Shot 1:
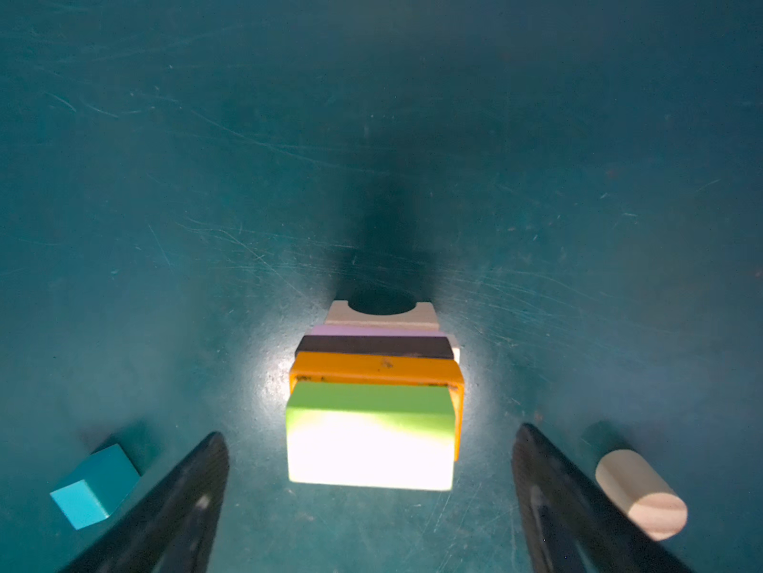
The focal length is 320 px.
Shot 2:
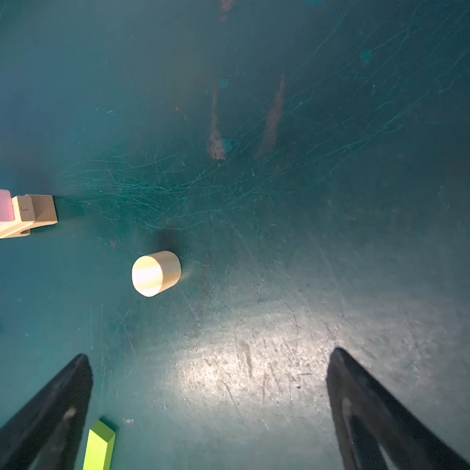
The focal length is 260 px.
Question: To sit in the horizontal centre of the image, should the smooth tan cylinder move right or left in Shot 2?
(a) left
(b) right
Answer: (b)

